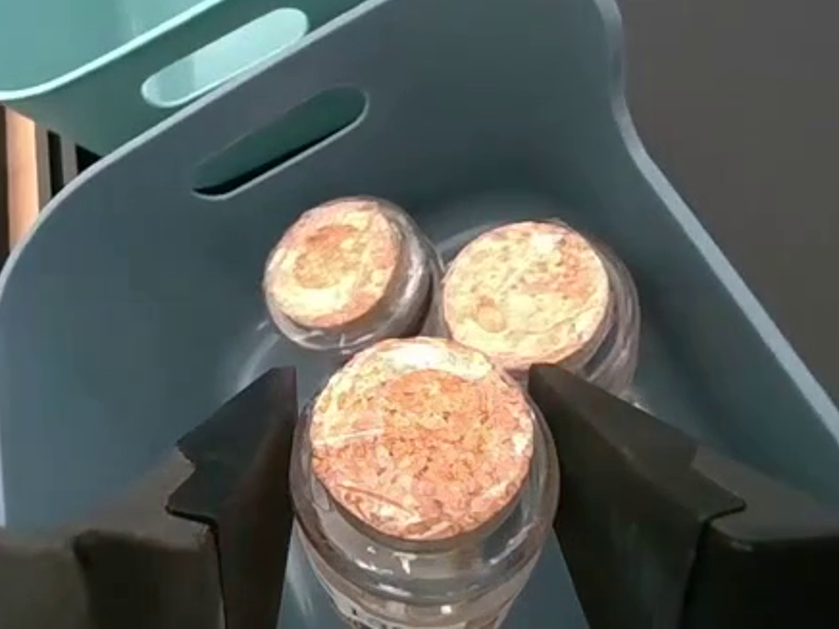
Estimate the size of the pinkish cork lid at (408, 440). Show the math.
Actual size: about 3.0 cm
Opposite edges: (310, 440), (533, 440)
Apparent size = 533 - 310 = 223 px
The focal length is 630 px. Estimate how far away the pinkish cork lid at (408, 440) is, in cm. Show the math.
Distance = focal length * actual size / apparent size = 630 * 3.0 / 223 = 8.5 cm
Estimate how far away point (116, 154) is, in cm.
14.0
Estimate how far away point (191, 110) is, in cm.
13.8
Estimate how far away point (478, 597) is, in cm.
8.6
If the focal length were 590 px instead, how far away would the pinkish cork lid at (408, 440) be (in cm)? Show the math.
Distance = focal length * actual size / apparent size = 590 * 3.0 / 223 = 7.9 cm
